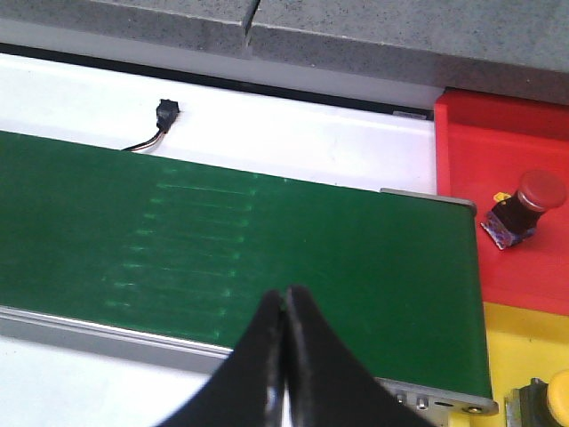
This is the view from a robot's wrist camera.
Measure how far the yellow button near [556, 398] is from the gripper's fingertips.
(a) 340 mm
(b) 172 mm
(c) 242 mm

c

Approach-axis distance from fingertips to the red button near [526, 205], please.
(a) 496 mm
(b) 246 mm

b

How far apart are the fingertips and the yellow tray near [520, 348]?
(a) 324 mm
(b) 536 mm

a

The gripper needs to line up with the red button near [526, 205]; what side-to-side move does that take?
(a) left 198 mm
(b) right 198 mm

b

